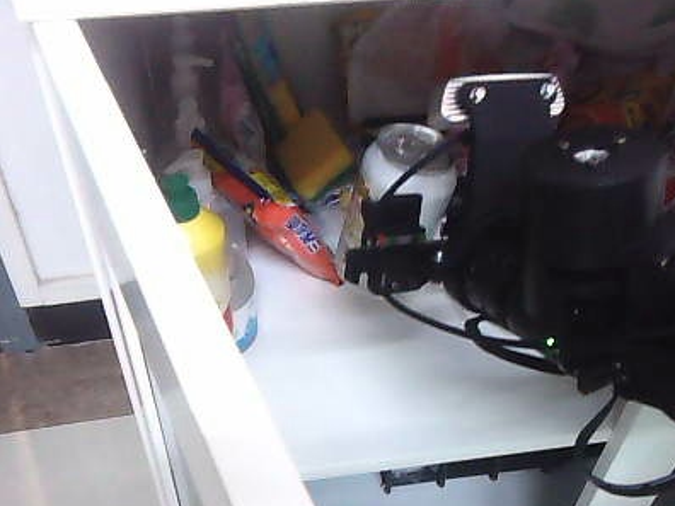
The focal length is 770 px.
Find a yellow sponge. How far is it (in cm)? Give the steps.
Pixel: (316, 157)
Edges: (287, 173), (337, 135)
Size in pixels = √((337 - 287)² + (173 - 135)²) = 63 px
Actual size ≈ 7.2 cm
Depth = focal length × actual size / size in pixels = 770 × 7.2 / 63 = 88.0 cm
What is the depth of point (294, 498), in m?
0.177
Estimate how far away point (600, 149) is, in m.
0.352
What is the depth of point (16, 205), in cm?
125.8
